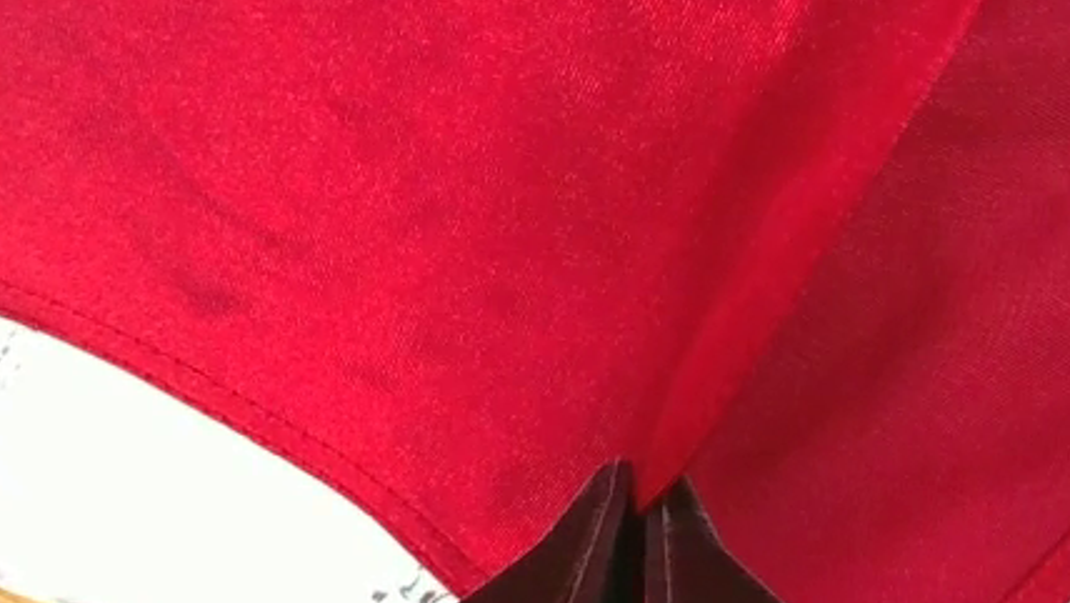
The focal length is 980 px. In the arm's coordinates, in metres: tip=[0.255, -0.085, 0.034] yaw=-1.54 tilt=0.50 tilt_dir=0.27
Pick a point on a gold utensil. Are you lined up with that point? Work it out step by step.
Gold utensil: at (11, 601)
Going straight down, the gripper lands at: (656, 434)
Error right in the picture ≈ -0.135 m
Error up in the picture ≈ -0.046 m
Picture right, in the arm's axes = (cos(yaw), sin(yaw)) = (cos(-1.54), sin(-1.54)) = (0.031, -1.000)
Picture up, in the arm's axes = (-sin(yaw), cos(yaw)) = (1.000, 0.031)
Move = error right * picture right + error up * picture up = -0.135 * (0.031, -1.000) + (-0.046) * (1.000, 0.031) = (-0.050, 0.134) m
New position = tip + move = (0.255, -0.085) + (-0.050, 0.134) = (0.205, 0.049) m
Distance to move = sqrt((-0.050)^2 + 0.134^2) = 0.143 m
Lined up (within 0.02 m)? 0.143 >= 0.02, so no
